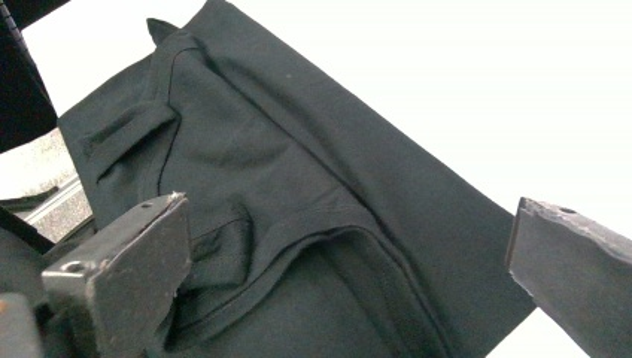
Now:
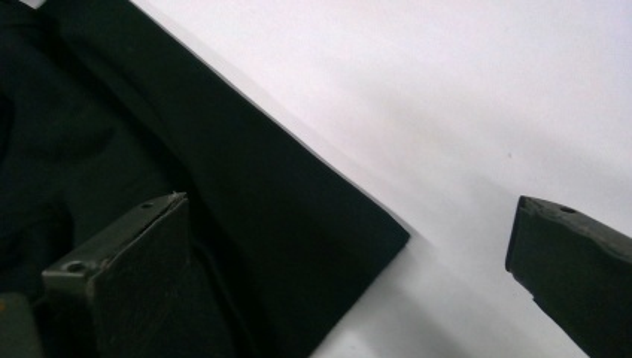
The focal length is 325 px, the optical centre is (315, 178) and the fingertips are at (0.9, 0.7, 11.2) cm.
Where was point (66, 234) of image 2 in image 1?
[249, 233]
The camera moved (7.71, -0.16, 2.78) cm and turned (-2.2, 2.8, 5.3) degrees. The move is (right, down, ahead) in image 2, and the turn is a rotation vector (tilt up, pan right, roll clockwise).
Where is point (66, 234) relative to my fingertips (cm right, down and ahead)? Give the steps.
Match in image 1: (249, 233)
Lens distortion: small
Without the rotation = (249, 233) rotated by (2.2, -2.8, -5.3) degrees = (238, 227)
Disparity in x = 238 − 66 = 172 px
Pixels from centre = 238 − 315 = -77 px
Depth = (focal length × move right − pixels from centre × move ahead) / disparity = (325 × 7.71 − (-77) × 2.78) / 172 = (2505.75 − (-214.06)) / 172 = 2719.81 / 172 = 15.8 cm
Right of the camera ≈ -12.3 cm
Down from the camera ≈ 2.8 cm
Offset = (right, down, depth) − fingertips = (-12.3, 2.8, 15.8) − (0.9, 0.7, 11.2) = (-13.2, 2.1, 4.6) cm
Between the fingers? no
